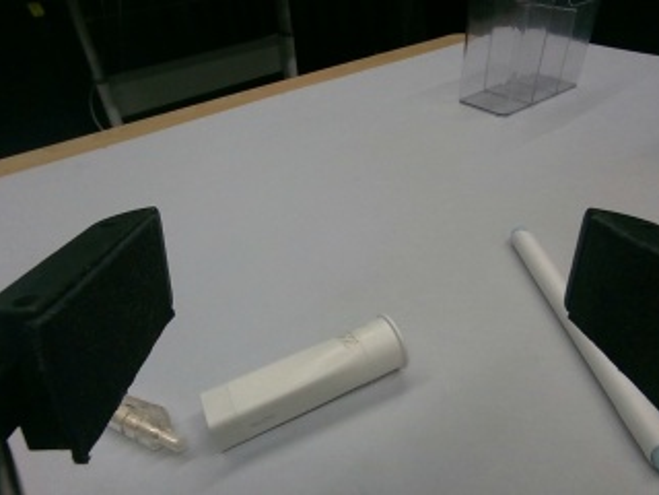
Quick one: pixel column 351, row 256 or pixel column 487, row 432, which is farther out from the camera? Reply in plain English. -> Pixel column 351, row 256 is further.
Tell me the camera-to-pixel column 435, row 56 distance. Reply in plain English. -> 60.6 centimetres or so.
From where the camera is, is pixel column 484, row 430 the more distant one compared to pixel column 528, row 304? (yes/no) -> no
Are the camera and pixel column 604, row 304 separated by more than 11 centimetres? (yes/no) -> no
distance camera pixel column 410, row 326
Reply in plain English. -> 23.2 centimetres from the camera.
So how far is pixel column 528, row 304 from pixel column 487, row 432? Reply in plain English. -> Just about 8.2 centimetres.
